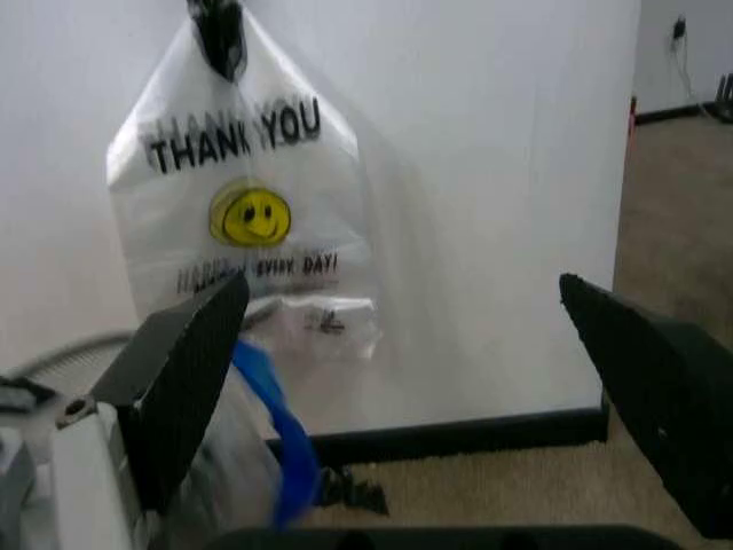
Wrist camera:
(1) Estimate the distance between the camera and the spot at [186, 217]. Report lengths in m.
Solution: 0.490 m
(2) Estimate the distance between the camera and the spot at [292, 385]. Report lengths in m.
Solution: 0.623 m
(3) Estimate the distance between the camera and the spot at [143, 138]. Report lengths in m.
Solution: 0.455 m
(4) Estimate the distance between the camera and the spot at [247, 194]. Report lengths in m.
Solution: 0.516 m
